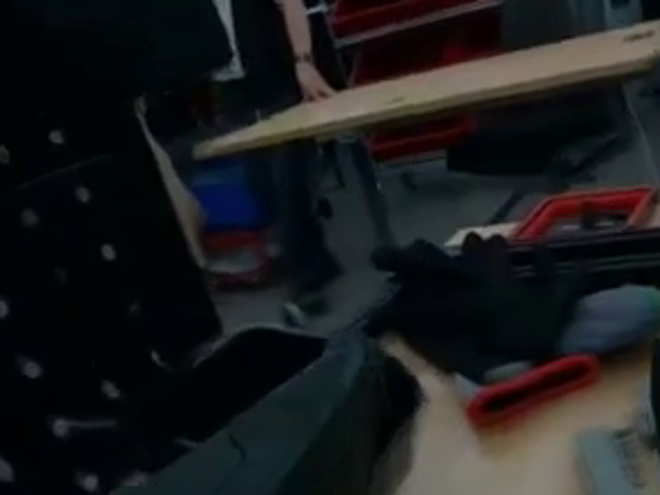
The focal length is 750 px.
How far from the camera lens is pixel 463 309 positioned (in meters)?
0.508

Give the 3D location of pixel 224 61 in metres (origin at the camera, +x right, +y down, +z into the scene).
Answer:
(-0.043, -0.079, 0.327)

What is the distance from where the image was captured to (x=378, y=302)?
59.0 centimetres

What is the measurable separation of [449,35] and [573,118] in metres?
1.373

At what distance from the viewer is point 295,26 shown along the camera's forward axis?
2717 millimetres

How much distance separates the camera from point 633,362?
0.422m

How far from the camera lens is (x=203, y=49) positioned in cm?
32.0

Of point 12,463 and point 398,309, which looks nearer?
point 12,463

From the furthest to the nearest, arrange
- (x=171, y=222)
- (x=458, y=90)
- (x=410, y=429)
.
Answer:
(x=458, y=90) > (x=171, y=222) > (x=410, y=429)

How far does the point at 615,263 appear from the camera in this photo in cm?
52.0

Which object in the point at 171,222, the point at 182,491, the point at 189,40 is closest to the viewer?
the point at 182,491

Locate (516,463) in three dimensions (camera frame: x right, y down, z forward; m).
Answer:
(0.096, 0.112, 0.374)

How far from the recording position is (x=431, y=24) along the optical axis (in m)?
3.480

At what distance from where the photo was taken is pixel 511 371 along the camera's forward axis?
1.429ft

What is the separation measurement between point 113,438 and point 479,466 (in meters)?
0.189

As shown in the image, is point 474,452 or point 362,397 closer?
point 362,397

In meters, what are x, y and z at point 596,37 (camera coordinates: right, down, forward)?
(0.806, -0.637, 2.155)

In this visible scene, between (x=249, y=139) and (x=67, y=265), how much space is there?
1.842 meters

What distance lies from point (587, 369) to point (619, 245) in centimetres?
16.6

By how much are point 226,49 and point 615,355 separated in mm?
286

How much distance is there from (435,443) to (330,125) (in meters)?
1.691

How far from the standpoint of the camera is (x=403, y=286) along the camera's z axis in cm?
57.1
